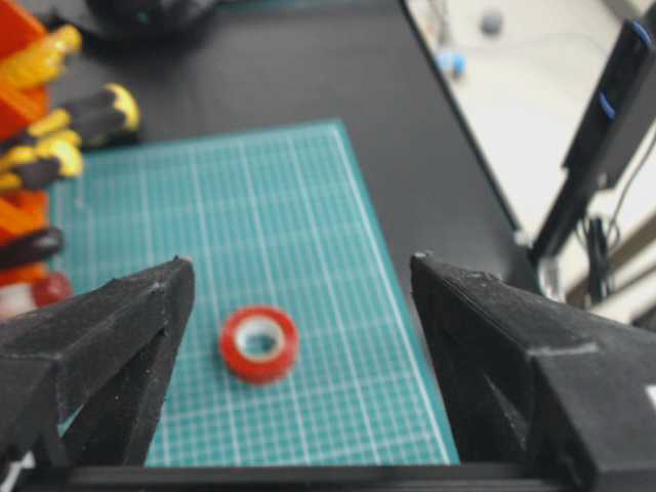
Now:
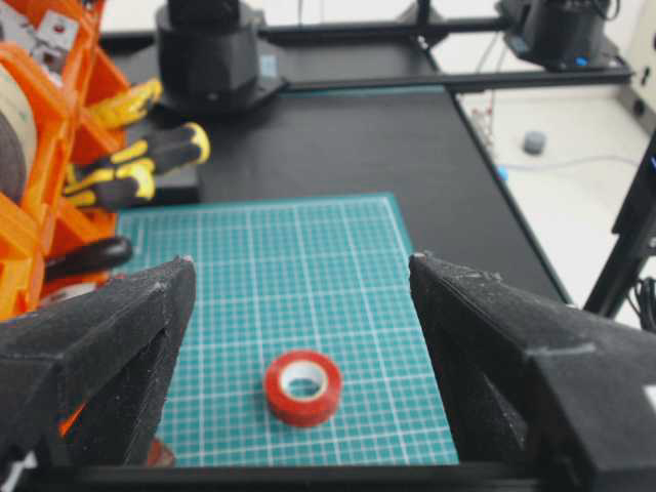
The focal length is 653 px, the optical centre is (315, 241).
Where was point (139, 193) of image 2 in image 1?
[67, 170]
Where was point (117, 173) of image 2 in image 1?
[38, 151]
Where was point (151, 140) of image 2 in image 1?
[71, 108]
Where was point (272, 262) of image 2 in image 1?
[220, 207]
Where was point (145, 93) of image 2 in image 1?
[60, 43]
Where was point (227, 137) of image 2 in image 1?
[161, 65]
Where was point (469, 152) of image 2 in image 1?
[420, 67]
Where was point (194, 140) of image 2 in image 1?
[117, 105]
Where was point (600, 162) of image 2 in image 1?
[555, 40]
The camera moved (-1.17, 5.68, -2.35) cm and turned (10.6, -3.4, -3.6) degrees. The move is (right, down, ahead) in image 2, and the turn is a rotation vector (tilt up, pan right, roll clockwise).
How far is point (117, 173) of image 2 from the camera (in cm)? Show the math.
Match in image 1: (38, 151)
Lens distortion: small
Corrected for the turn = (38, 151) rotated by (-10.6, 3.4, 3.6) degrees = (88, 258)
Disparity in y = 258 - 173 = 85 px
Pixels from centre = 258 - 241 = 17 px
Depth = (focal length · move down - pixels from centre · move ahead) / disparity = (653 · 5.68 - 17 · (-2.35)) / 85 = (3709.04 - (-39.95)) / 85 = 3748.99 / 85 = 44.1 cm
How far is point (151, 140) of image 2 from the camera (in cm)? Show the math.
Match in image 1: (71, 108)
Lens distortion: small
Corrected for the turn = (71, 108) rotated by (-10.6, 3.4, 3.6) degrees = (124, 219)
Disparity in y = 219 - 140 = 79 px
Pixels from centre = 219 - 241 = -22 px
Depth = (focal length · move down - pixels from centre · move ahead) / disparity = (653 · 5.68 - (-22) · (-2.35)) / 79 = (3709.04 - 51.7) / 79 = 3657.34 / 79 = 46.3 cm
